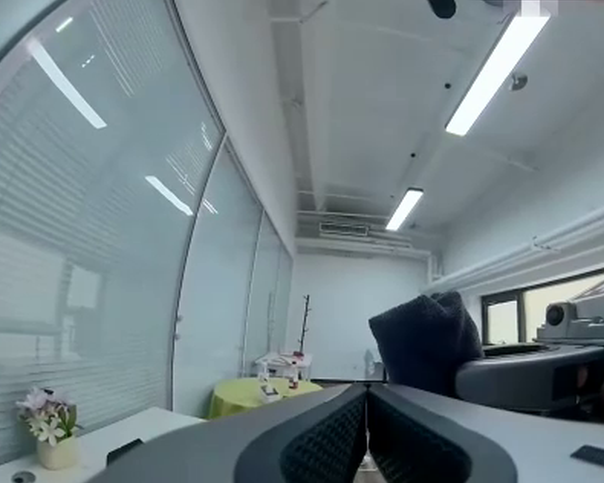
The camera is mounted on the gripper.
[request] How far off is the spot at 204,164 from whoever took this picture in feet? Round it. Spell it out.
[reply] four feet
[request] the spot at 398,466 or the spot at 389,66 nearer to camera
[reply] the spot at 398,466
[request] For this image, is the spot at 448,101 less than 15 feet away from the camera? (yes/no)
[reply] yes
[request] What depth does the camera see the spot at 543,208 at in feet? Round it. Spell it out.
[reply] five feet
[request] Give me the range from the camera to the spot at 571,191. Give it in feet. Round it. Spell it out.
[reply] four feet
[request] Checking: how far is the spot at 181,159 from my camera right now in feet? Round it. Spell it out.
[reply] four feet
